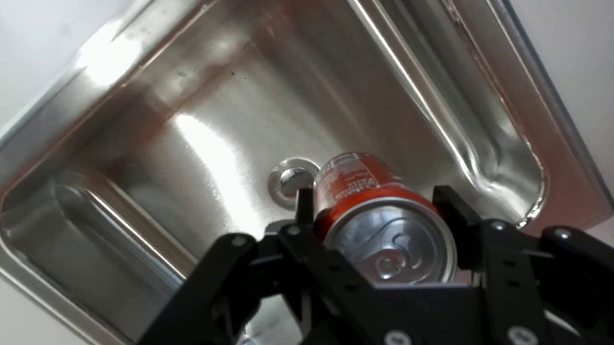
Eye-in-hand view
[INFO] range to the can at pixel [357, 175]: 6 inches.
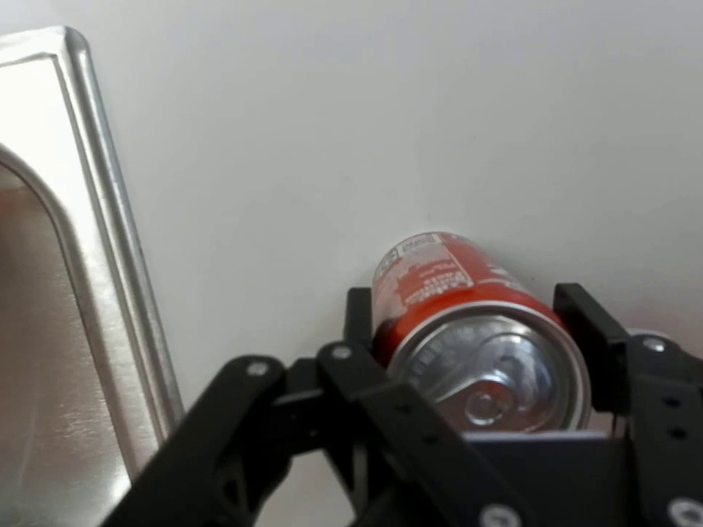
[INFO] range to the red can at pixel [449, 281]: 6 inches.
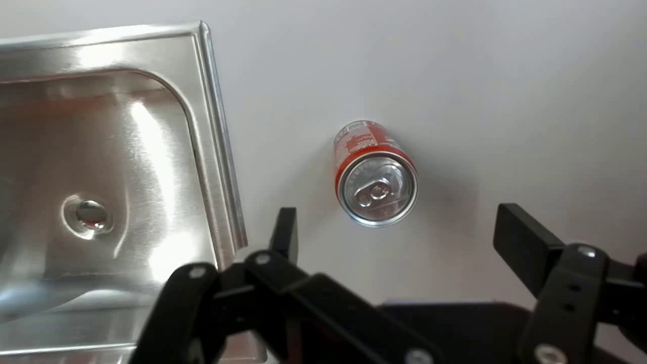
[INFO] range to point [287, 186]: 14 inches.
